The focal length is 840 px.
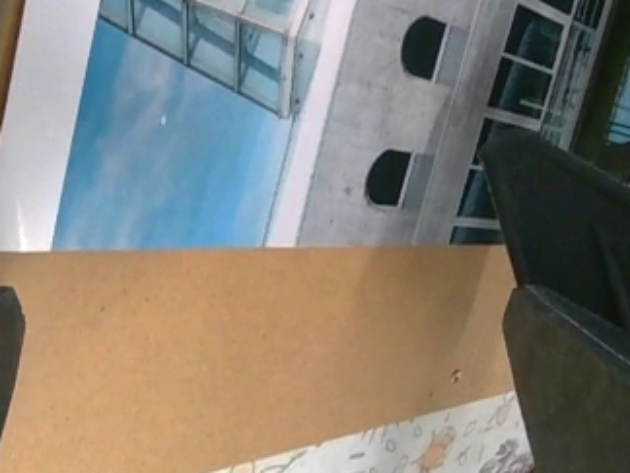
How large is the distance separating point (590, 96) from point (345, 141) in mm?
135

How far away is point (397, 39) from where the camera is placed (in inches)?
8.55

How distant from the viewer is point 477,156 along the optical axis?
0.266 metres

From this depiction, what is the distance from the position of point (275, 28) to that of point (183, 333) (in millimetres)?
73

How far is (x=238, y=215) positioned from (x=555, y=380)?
0.299 feet

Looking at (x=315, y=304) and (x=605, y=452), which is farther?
(x=315, y=304)

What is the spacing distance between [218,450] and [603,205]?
119mm

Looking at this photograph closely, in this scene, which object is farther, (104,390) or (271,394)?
(271,394)

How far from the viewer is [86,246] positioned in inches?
6.56

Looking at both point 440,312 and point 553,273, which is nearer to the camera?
point 553,273

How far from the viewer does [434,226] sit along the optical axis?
0.261 m

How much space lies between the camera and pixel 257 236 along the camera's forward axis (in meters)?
0.204

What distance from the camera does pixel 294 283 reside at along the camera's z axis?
220 mm

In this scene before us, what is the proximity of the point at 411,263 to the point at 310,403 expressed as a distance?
5.2 cm

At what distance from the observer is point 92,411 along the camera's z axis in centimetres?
18.3

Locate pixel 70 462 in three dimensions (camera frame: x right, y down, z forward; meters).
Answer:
(-0.054, 0.049, 0.185)

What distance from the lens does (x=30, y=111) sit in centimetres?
14.8

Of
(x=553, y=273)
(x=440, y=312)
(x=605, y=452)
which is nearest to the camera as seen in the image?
(x=605, y=452)

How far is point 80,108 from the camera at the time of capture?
0.508 ft

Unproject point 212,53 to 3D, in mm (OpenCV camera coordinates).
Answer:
(-22, -39, 174)

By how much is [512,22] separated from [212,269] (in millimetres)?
127

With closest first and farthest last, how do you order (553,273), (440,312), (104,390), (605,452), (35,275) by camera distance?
(605,452) < (35,275) < (104,390) < (553,273) < (440,312)

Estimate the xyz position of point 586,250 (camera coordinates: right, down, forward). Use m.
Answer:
(0.070, 0.003, 0.222)
